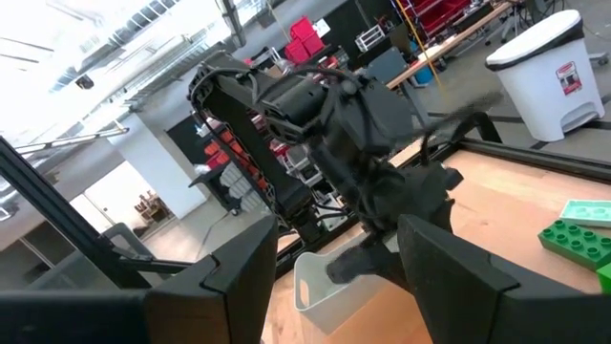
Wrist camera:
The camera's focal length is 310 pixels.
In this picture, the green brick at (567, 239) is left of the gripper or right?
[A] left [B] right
[B] right
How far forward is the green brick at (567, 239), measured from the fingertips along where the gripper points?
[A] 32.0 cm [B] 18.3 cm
[B] 18.3 cm
